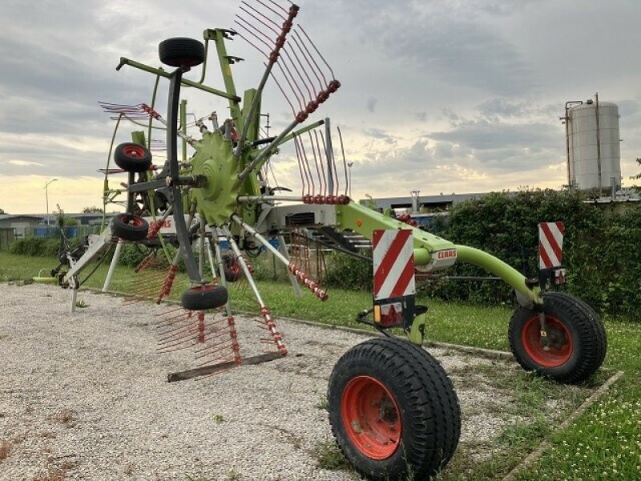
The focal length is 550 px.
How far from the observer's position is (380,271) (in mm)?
3447

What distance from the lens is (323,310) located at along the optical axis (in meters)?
8.96

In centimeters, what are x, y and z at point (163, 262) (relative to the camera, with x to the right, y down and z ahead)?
(-257, 36, 906)

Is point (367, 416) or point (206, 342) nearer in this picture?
point (367, 416)

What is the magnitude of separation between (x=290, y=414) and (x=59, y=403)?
2090mm

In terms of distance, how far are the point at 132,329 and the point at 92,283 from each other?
23.3ft

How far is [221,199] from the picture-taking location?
570cm

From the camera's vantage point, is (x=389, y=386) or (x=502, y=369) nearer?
(x=389, y=386)

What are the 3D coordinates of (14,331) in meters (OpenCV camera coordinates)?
(-4.53, 1.35, 8.18)

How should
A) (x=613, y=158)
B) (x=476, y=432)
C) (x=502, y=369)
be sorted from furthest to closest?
(x=613, y=158)
(x=502, y=369)
(x=476, y=432)

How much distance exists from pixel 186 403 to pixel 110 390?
3.05ft

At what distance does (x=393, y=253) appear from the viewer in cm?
346

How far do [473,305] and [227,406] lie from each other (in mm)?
6078

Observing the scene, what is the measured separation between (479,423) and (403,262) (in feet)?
4.83

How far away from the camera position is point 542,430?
12.3 feet

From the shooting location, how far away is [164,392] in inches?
199

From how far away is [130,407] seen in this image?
4.65 m

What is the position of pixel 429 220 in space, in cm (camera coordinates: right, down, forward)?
(213, -39, 1082)

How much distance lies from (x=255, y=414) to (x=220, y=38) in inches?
167

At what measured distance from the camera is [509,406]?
4.34 meters

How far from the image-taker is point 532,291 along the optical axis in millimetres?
4766

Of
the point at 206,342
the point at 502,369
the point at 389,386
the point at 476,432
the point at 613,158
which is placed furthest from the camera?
the point at 613,158

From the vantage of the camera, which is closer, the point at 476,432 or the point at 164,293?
the point at 476,432
